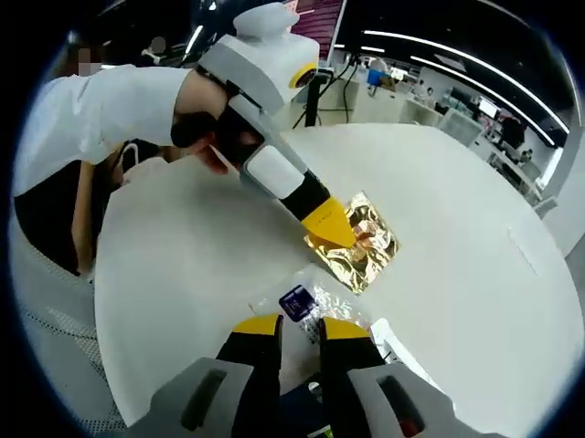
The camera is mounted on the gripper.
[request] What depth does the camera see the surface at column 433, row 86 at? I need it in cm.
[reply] Its depth is about 291.0 cm.
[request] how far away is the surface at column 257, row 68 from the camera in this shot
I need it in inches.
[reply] Its depth is about 3.1 in.
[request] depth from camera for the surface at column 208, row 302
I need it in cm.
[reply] I'd say 12.3 cm.
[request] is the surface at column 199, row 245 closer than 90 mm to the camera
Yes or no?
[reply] No
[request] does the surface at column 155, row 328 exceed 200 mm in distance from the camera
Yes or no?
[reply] No
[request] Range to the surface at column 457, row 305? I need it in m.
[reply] 0.131 m from the camera.
